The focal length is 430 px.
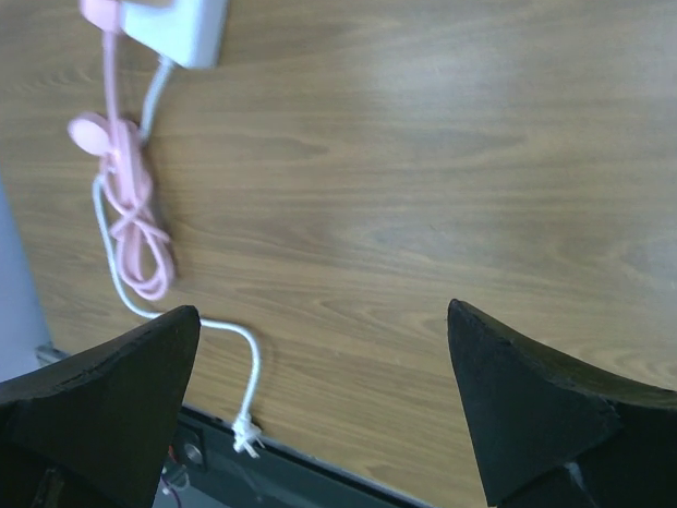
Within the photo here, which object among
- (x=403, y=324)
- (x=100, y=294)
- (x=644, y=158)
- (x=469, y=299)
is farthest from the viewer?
(x=100, y=294)

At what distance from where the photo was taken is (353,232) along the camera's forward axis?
0.33m

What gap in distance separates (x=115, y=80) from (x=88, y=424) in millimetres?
386

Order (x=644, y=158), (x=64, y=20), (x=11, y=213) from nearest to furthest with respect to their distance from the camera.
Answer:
(x=644, y=158)
(x=64, y=20)
(x=11, y=213)

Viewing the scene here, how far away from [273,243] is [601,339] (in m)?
0.25

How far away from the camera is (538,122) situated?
0.803 ft

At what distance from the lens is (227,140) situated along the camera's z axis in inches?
14.26

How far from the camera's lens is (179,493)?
616 millimetres

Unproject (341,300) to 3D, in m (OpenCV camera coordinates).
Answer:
(0.003, 0.038, 0.357)

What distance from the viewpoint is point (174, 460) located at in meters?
0.58

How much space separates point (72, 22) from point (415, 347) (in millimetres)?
440

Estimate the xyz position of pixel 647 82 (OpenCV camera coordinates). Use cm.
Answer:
(15.5, -8.6, 21.5)

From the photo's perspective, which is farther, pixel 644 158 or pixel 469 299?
pixel 469 299

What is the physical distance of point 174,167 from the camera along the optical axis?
40.4 centimetres

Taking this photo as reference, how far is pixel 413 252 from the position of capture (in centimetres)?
31.0

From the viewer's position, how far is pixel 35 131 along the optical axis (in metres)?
0.50

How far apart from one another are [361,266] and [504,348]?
0.24 meters

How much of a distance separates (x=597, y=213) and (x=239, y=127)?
10.44 inches

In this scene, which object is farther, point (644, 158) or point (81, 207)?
point (81, 207)

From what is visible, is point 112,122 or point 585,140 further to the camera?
point 112,122

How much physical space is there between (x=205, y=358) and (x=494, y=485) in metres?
0.42

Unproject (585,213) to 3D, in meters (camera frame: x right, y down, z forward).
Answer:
(0.143, -0.024, 0.247)

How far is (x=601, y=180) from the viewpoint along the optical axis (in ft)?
0.78
